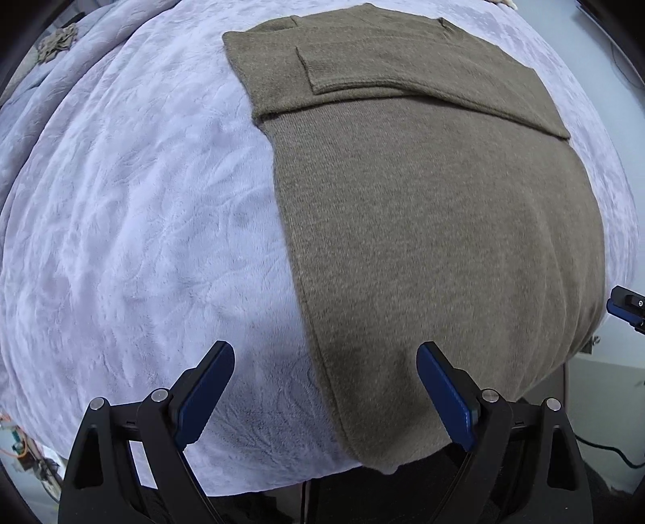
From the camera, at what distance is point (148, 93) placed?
7.44 inches

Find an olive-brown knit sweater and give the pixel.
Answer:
(435,225)

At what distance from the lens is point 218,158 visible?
0.568 feet

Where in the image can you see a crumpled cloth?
[56,40]

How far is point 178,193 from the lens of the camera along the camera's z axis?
0.169m

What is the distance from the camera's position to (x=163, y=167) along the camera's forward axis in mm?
176

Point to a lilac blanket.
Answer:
(133, 225)

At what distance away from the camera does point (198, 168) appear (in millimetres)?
172
